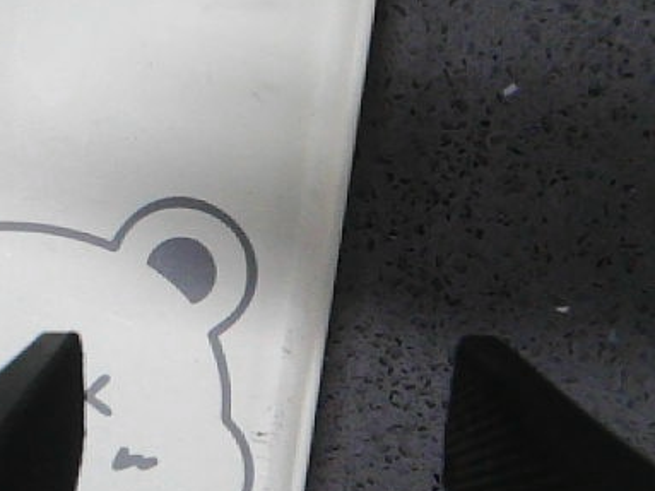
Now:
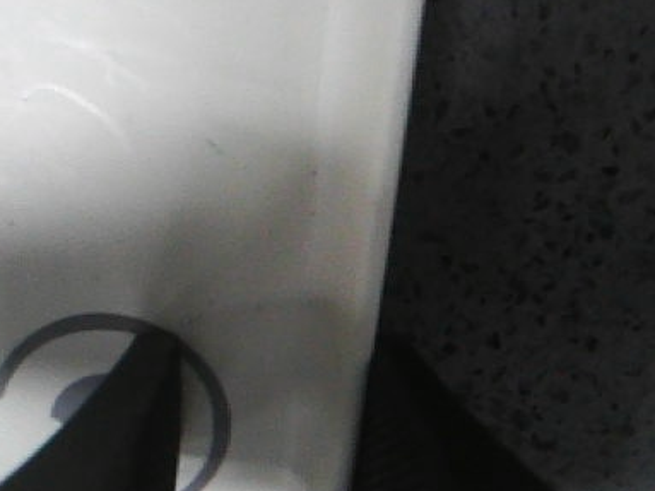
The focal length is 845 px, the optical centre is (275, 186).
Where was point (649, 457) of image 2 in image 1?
[518, 312]
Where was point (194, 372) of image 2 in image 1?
[235, 237]
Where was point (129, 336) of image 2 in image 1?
[197, 212]
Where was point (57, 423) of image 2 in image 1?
[149, 268]
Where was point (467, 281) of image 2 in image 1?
[403, 190]
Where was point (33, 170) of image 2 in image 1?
[152, 106]
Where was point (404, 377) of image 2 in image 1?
on the gripper
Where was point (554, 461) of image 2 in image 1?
[459, 314]
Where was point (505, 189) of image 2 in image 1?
[425, 132]
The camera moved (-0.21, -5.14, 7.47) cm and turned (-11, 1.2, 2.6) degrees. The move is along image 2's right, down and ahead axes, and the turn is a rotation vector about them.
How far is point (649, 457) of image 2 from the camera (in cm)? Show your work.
Same point in image 1: (518, 312)
Lens distortion: small
Corrected for the turn = (518, 312) rotated by (11, -1.2, -2.6) degrees = (499, 138)
Shift in y = 138 − 457 = -319 px
Pixels from centre = 138 − 186 = -48 px
Depth = (focal length × move down − pixels from centre × move ahead) / shift = (845 × (-5.14) − (-48) × 7.47) / (-319) = (-4343.3 − (-358.56)) / (-319) = -3984.74 / (-319) = 12.5 cm
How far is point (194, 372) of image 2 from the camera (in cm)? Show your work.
Same point in image 1: (235, 237)
Lens distortion: small
Corrected for the turn = (235, 237) rotated by (11, -1.2, -2.6) degrees = (216, 76)
Shift in y = 76 − 372 = -296 px
Pixels from centre = 76 − 186 = -110 px
Depth = (focal length × move down − pixels from centre × move ahead) / shift = (845 × (-5.14) − (-110) × 7.47) / (-296) = (-4343.3 − (-821.7)) / (-296) = -3521.6 / (-296) = 11.9 cm
